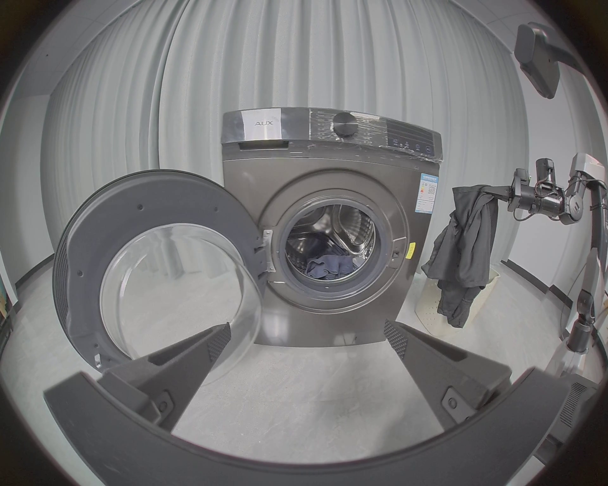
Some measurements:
- How far does the surface at (298, 177) lie from the point of view of this shot?
[A] 14.8 inches
[B] 30.6 inches
- [A] 14.8 inches
- What's the camera depth reading for the surface at (228, 188)?
[A] 21.6 inches
[B] 15.1 inches
- [B] 15.1 inches
- If I'm looking through this camera, how far away is the surface at (187, 352)?
[A] 0.6 inches
[B] 2.2 inches
[C] 1.2 inches
- [B] 2.2 inches
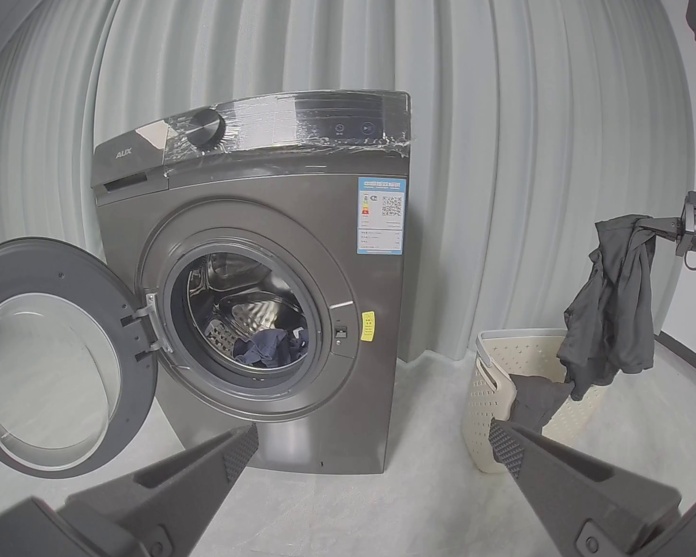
- How far does the surface at (230, 415) lie from the point of view of this shot?
[A] 19.0 inches
[B] 28.0 inches
- [A] 19.0 inches
- What's the camera depth reading for the surface at (311, 162)?
[A] 6.3 inches
[B] 12.9 inches
[C] 1.5 inches
[D] 3.1 inches
- [B] 12.9 inches
- If I'm looking through this camera, how far away is the surface at (408, 516)?
[A] 5.4 inches
[B] 16.8 inches
[C] 29.5 inches
[D] 9.5 inches
- [B] 16.8 inches
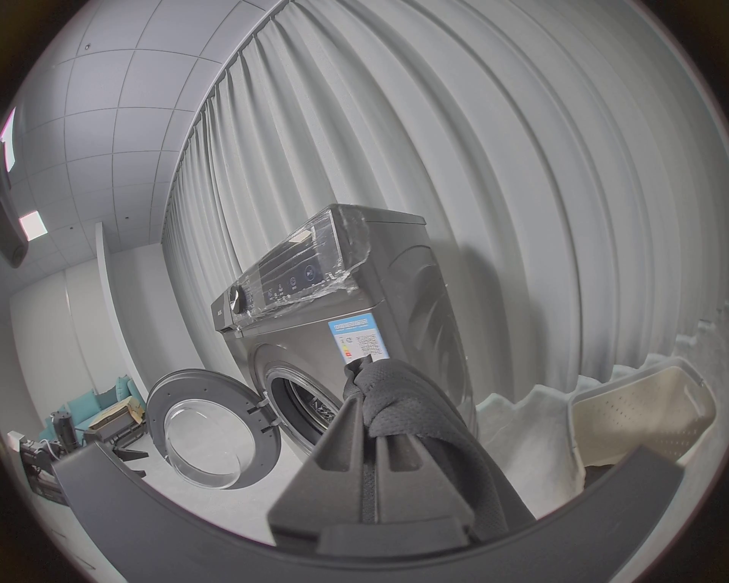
- How far does the surface at (392, 253) lie from the point of view of this shot?
[A] 20.8 inches
[B] 11.1 inches
[C] 38.9 inches
- [B] 11.1 inches
- What's the camera depth reading for the surface at (198, 361)?
[A] 65.8 inches
[B] 115.8 inches
- [B] 115.8 inches
- If I'm looking through this camera, how far away is the surface at (331, 394)?
[A] 8.6 inches
[B] 5.9 inches
[C] 12.6 inches
- [C] 12.6 inches
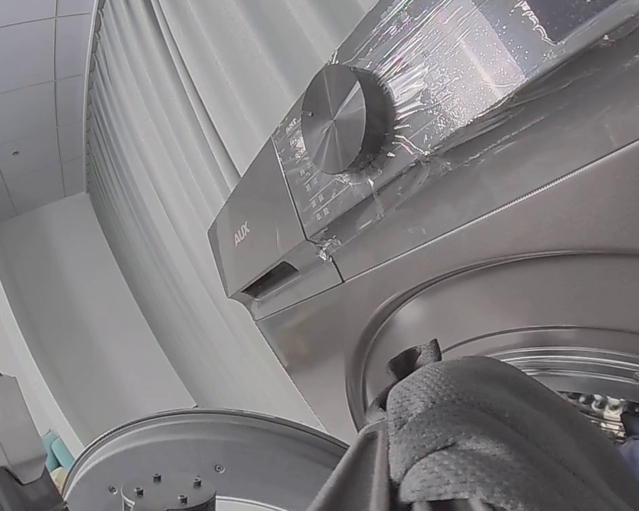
- How far does the surface at (577, 231) lie from the point of view of this shot?
[A] 10.2 inches
[B] 4.8 inches
- [B] 4.8 inches
- What's the camera depth reading for the surface at (560, 1)?
[A] 1.6 inches
[B] 15.2 inches
[C] 7.2 inches
[D] 3.4 inches
- [D] 3.4 inches
- If I'm looking through this camera, how far away is the surface at (225, 105)?
[A] 21.4 inches
[B] 99.4 inches
[C] 10.0 inches
[D] 46.2 inches
- [D] 46.2 inches
